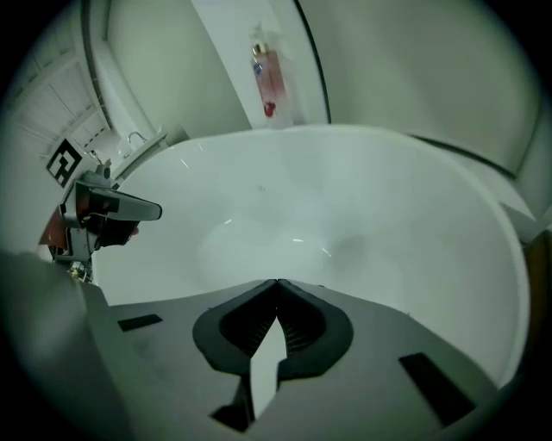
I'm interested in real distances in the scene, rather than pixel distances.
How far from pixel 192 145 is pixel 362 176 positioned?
2.320ft

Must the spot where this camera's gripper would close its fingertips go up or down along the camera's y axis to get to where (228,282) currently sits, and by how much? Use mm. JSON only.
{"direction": "down", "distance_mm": 271}

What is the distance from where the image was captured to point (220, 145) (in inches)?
17.45

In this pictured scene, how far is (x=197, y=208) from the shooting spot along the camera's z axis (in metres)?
0.666

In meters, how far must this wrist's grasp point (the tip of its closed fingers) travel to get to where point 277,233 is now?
0.478

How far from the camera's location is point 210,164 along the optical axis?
0.523m

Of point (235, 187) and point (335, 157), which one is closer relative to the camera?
point (335, 157)

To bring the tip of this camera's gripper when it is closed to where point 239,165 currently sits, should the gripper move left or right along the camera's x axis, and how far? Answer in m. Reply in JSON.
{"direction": "left", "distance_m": 0.132}

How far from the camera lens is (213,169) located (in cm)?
53.6

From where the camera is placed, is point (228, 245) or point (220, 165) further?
point (228, 245)

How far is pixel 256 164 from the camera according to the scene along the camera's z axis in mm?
419

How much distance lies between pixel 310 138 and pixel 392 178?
0.201m

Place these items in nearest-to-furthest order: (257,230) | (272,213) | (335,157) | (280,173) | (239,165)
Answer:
(335,157)
(280,173)
(239,165)
(272,213)
(257,230)

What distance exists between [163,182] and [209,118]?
0.458m

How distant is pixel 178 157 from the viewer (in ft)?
1.869

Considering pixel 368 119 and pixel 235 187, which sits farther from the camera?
pixel 235 187

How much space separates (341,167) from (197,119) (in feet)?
2.994

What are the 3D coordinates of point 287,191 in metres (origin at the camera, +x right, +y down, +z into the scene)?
(0.038, -0.087, 0.423)

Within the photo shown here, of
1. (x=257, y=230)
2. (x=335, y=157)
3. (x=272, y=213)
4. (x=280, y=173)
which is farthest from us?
(x=257, y=230)

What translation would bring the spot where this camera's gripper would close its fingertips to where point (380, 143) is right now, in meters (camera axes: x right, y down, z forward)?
(0.209, -0.198, 0.085)

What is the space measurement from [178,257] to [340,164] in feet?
2.815

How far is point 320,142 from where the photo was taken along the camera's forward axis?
26.3 centimetres

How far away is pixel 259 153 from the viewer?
379 millimetres

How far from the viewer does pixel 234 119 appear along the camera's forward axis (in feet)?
1.809

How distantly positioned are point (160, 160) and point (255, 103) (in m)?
0.681

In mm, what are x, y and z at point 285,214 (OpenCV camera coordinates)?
(34, -16, 504)

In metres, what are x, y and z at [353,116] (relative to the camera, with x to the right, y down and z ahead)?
(0.251, -0.331, 0.324)
